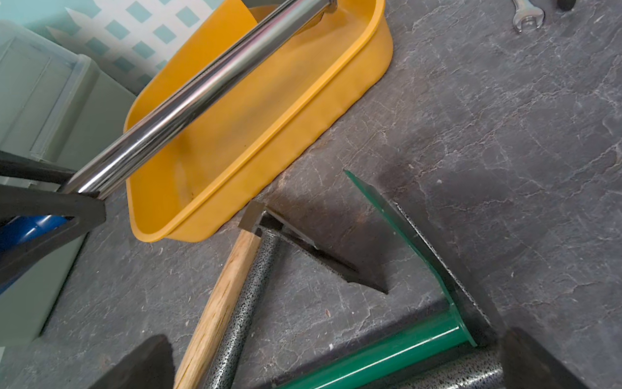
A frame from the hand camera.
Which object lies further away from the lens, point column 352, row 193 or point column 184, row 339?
Point column 184, row 339.
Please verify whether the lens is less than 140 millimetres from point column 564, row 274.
No.
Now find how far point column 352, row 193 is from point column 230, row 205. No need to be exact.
Approx. 136 millimetres.
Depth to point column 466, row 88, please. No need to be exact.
Approx. 291 millimetres.
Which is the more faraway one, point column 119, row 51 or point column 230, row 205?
Point column 119, row 51.
